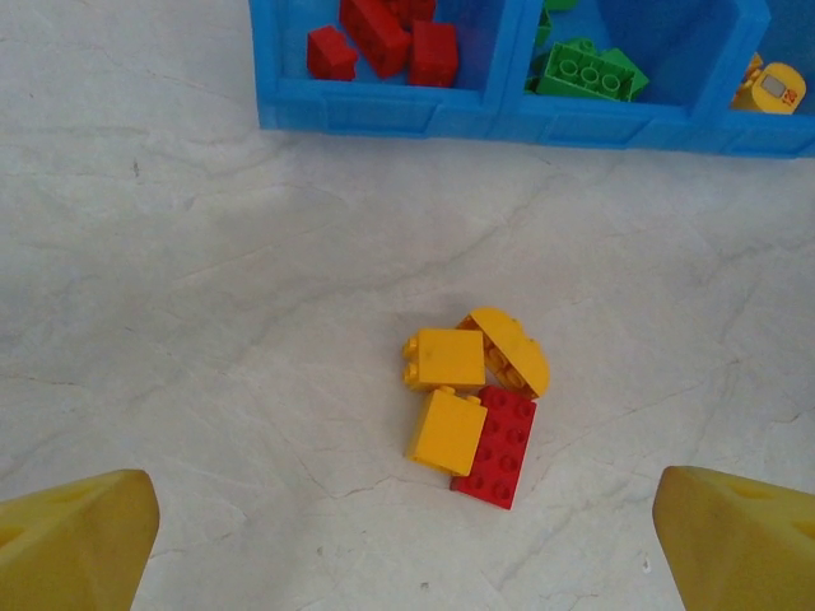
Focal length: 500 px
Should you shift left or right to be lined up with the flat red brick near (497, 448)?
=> right
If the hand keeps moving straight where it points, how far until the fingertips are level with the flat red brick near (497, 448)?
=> approximately 6.0 inches
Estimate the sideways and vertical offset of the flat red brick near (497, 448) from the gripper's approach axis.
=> right: 2.1 inches and down: 4.9 inches
